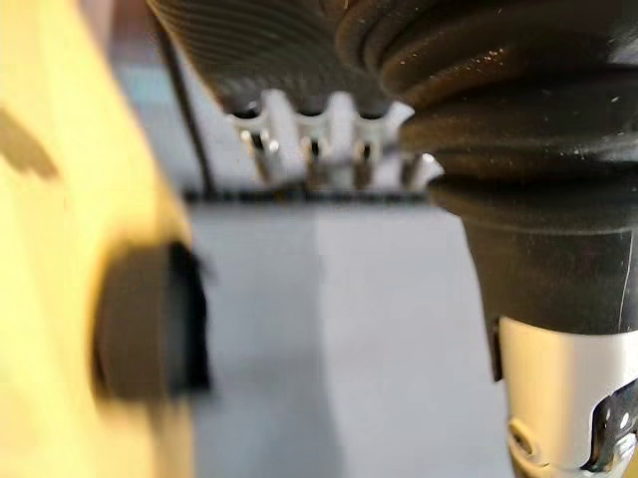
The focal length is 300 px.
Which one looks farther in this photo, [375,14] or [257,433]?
[257,433]

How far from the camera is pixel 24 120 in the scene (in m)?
0.125

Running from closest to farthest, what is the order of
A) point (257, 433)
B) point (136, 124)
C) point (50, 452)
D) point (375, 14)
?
point (375, 14), point (50, 452), point (136, 124), point (257, 433)

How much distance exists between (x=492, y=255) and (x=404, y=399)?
2.390 ft

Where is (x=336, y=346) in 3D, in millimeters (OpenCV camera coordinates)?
(20, 231, 719)

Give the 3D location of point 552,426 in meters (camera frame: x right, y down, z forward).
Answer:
(0.070, 0.055, 0.094)

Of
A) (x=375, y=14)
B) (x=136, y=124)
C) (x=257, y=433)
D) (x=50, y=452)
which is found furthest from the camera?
(x=257, y=433)

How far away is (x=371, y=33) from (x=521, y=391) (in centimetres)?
11.2

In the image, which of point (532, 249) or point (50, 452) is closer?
point (532, 249)

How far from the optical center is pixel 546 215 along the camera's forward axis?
0.062m

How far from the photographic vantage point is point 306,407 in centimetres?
69.5

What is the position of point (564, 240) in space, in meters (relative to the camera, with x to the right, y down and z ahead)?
(0.054, -0.002, 0.070)

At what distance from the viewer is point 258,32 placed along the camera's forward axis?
67mm

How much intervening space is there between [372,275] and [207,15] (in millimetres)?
710

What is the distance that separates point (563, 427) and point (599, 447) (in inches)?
0.45

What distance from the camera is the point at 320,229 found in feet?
2.436

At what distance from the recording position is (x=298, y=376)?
2.309ft

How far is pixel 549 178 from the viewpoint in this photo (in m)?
0.065

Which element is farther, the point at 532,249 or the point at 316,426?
the point at 316,426

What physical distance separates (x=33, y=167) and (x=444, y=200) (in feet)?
0.557

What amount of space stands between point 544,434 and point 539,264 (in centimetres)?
6.1

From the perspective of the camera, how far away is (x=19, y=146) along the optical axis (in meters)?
0.122

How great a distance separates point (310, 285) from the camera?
73.5 centimetres
